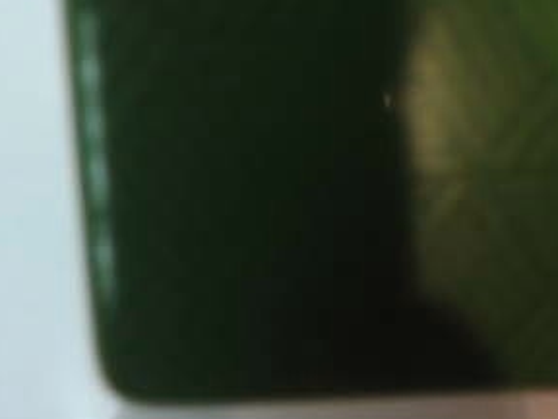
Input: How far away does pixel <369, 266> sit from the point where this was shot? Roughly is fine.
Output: About 0.05 m.
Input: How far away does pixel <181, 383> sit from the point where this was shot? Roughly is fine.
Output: About 0.06 m.
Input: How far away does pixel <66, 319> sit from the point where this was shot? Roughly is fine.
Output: About 0.11 m.
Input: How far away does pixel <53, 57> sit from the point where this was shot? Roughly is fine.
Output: About 0.09 m.
